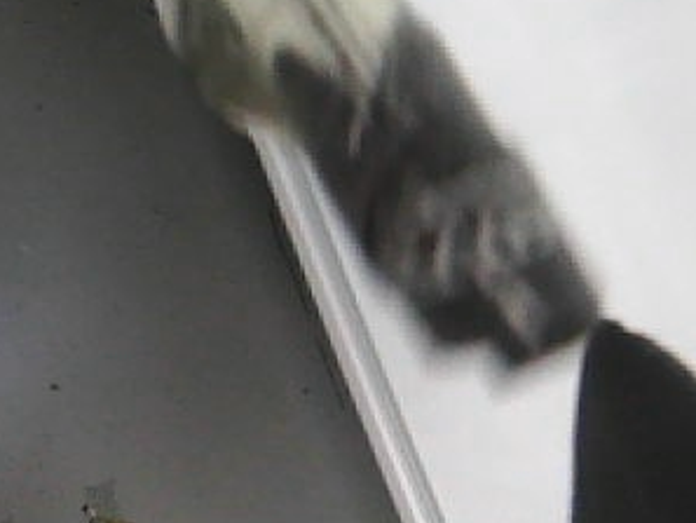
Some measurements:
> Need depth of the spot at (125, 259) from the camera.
1046 mm.
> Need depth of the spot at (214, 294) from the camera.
1064 mm.
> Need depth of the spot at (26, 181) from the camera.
1029 mm.
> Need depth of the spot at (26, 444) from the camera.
998 mm.
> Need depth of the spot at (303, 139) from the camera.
120 mm.
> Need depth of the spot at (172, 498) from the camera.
1028 mm.
